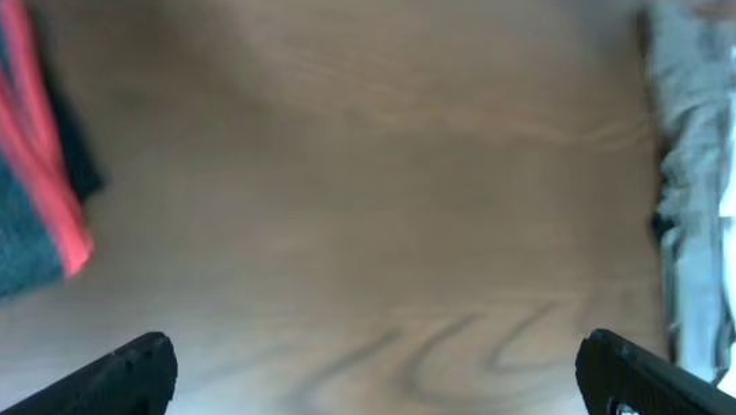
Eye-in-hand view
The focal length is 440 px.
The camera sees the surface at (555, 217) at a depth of 50 centimeters.
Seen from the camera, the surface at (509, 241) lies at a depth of 46 centimeters.
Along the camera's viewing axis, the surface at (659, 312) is 58 centimeters out.
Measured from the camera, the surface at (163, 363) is 9 centimeters away.
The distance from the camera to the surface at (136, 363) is 8 centimeters.
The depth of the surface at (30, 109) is 23 centimeters.
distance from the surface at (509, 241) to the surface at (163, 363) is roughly 41 centimeters
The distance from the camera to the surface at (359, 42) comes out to 40 centimeters.
